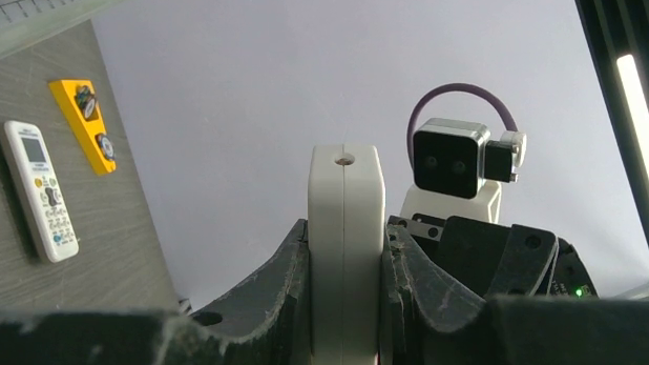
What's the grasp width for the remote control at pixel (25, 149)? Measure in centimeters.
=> about 3.7 cm
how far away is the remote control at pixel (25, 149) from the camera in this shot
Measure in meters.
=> about 0.402 m
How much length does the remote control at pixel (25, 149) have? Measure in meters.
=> about 0.130 m
